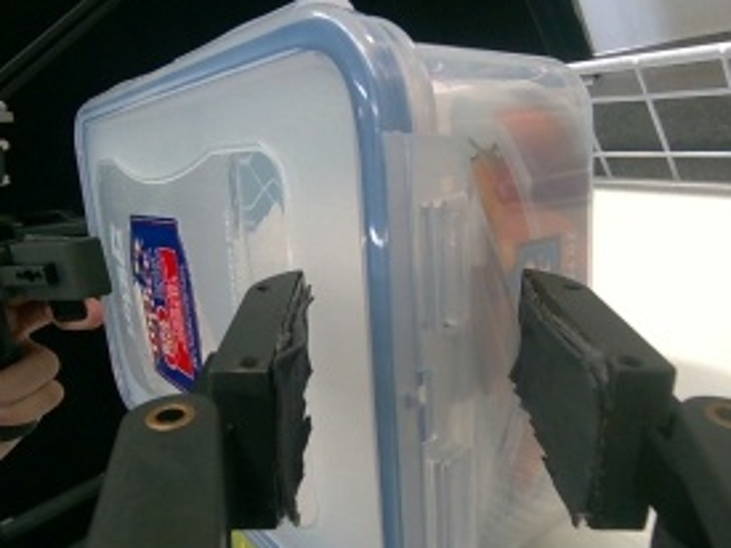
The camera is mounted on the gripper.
1. the depth at the container near (240, 166)? Roughly is fine.
Approx. 15 cm
2. Find the depth of the surface at (160, 344). Roughly is fine.
Approx. 23 cm
3. What distance is the surface at (556, 376) from the camera at? Roughly is fine.
Approx. 8 cm
